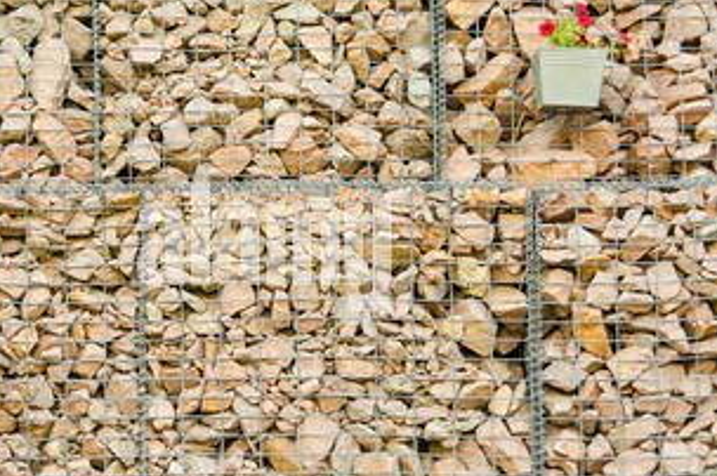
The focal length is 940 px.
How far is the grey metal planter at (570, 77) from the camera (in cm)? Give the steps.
Edge pixels: (533, 73), (605, 73)
Physical size ≈ 30.3 cm
Apparent size = 605 - 533 = 72 px
Distance from the camera = focal length * physical size / apparent size = 940 * 30.3 / 72 = 395.6 cm
